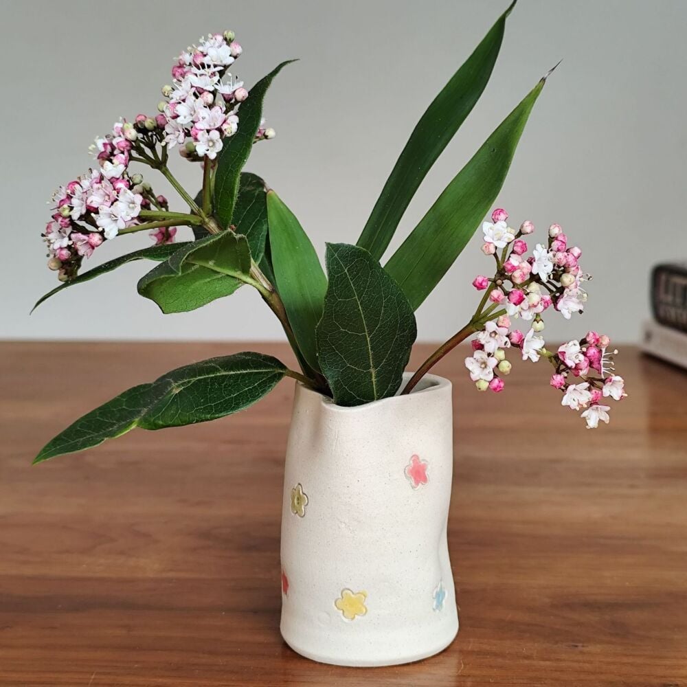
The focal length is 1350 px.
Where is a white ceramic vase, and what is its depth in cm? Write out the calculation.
Position in the image: (369, 527)
Edges: (361, 663), (376, 402)
Span in the image = √((376 - 361)² + (663 - 402)²) = 261 px
Actual span ≈ 9.7 cm
Distance from the camera = focal length · actual span / span in the image = 1350 · 9.7 / 261 = 50.2 cm
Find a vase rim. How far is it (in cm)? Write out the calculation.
Position in the image: (414, 393)
Edges: (299, 392), (450, 385)
Span in the image = √((450 - 299)² + (392 - 385)²) = 151 px
Actual span ≈ 5.7 cm
Distance from the camera = focal length · actual span / span in the image = 1350 · 5.7 / 151 = 51.0 cm
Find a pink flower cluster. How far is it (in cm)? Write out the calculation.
Position in the image: (529, 303)
Edges: (492, 215), (591, 427)
Span in the image = √((591 - 492)² + (427 - 215)²) = 234 px
Actual span ≈ 8.1 cm
Distance from the camera = focal length · actual span / span in the image = 1350 · 8.1 / 234 = 46.7 cm
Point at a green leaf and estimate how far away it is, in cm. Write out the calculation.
Position in the image: (174, 400)
Edges: (34, 462), (283, 365)
Span in the image = √((283 - 34)² + (462 - 365)²) = 267 px
Actual span ≈ 9.4 cm
Distance from the camera = focal length · actual span / span in the image = 1350 · 9.4 / 267 = 47.5 cm
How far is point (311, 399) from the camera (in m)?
0.50
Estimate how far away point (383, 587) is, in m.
0.50
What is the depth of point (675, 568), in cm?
59.9
